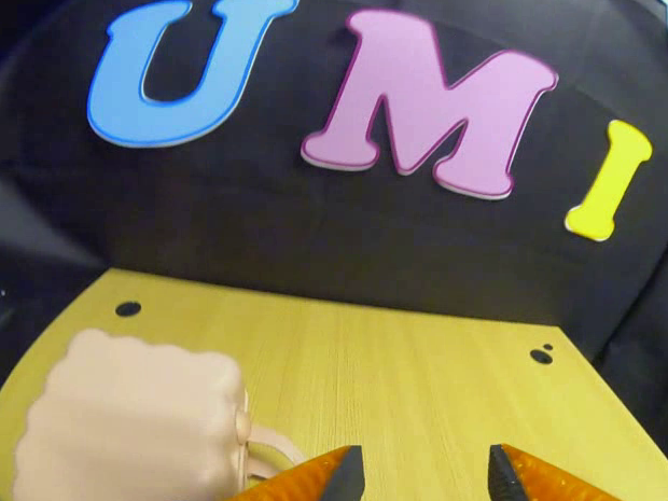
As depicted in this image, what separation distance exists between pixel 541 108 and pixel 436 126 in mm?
186

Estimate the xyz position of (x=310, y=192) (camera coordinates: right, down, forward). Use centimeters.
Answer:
(-4.0, -10.4, 54.3)

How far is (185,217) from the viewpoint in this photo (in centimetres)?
57.4

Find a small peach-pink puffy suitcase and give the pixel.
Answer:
[129, 430]

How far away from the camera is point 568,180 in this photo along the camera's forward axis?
498 millimetres

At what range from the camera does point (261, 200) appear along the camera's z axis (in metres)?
0.55

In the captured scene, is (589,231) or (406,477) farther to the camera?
(589,231)

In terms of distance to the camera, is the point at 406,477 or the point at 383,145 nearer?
the point at 406,477

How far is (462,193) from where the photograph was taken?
0.53m

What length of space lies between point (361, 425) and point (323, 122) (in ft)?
1.62

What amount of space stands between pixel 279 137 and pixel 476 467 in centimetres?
60.4

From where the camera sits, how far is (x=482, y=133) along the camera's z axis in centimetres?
46.8

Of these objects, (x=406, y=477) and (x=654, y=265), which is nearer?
(x=406, y=477)

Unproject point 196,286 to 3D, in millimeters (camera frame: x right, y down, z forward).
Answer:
(-300, 75, 702)

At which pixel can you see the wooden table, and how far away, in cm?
[409,375], 52.0 cm

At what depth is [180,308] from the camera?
0.62 metres

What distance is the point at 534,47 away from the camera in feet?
1.32

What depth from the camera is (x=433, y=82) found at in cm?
44.6

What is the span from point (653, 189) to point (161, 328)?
3.345 ft
